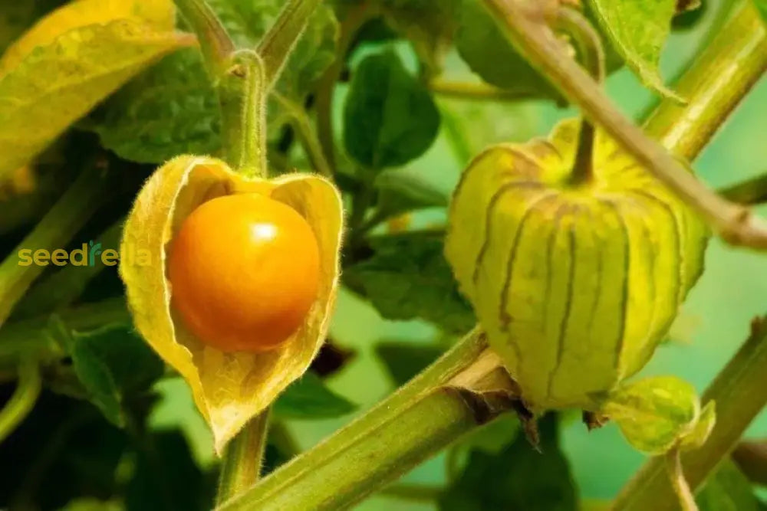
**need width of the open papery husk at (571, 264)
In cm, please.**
Around 3 centimetres across.

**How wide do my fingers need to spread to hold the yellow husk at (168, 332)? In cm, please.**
The yellow husk at (168, 332): about 3 centimetres.

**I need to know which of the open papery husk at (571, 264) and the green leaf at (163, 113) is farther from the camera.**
The green leaf, it's more distant.

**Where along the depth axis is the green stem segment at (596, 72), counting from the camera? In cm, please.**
It's about 17 centimetres away.

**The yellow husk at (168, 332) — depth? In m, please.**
Looks like 0.18 metres.

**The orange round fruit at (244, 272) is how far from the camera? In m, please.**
Depth: 0.18 metres.

